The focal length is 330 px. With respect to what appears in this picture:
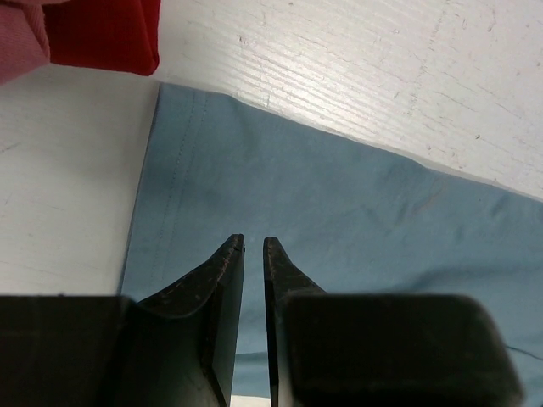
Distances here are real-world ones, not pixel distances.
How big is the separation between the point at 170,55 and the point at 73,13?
55 millimetres

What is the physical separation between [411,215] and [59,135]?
220 millimetres

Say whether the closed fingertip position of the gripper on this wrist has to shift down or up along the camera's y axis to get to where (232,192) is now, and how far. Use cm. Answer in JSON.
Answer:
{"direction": "up", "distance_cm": 2.5}

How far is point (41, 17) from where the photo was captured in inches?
3.92

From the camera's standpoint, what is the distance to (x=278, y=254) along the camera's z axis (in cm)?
11.7

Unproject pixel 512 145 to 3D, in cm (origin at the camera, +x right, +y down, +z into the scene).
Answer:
(16.6, -4.1, 22.0)

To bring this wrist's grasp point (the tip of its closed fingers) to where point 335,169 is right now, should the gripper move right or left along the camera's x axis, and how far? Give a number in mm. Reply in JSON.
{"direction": "right", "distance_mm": 49}

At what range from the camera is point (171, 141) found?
18.5 centimetres

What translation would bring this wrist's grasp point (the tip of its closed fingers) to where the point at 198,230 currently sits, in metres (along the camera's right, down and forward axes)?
(-0.036, -0.002, 0.057)

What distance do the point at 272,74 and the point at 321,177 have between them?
68mm

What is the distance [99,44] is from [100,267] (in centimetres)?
13.1

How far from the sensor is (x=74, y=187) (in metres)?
0.186

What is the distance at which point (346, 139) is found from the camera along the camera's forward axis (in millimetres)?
201

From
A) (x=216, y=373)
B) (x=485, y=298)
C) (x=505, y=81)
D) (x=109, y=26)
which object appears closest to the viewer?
(x=216, y=373)

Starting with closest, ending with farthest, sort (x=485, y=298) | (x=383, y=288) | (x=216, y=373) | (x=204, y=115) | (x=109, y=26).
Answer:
1. (x=216, y=373)
2. (x=109, y=26)
3. (x=204, y=115)
4. (x=383, y=288)
5. (x=485, y=298)

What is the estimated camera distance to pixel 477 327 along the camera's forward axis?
32 millimetres

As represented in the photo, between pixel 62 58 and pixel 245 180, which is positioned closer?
pixel 62 58

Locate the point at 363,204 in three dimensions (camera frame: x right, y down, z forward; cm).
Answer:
(6.5, -0.1, 21.8)

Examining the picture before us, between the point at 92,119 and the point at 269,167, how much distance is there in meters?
0.100

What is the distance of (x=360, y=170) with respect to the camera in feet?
0.687

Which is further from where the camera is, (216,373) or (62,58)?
(62,58)

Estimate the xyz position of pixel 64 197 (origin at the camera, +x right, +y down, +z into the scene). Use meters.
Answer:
(-0.114, -0.005, 0.187)

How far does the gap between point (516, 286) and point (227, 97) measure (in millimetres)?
269

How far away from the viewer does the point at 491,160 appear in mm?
222

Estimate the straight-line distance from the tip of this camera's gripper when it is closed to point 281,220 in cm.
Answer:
6.6

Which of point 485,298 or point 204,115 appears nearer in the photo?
point 204,115

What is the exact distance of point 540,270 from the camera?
264 mm
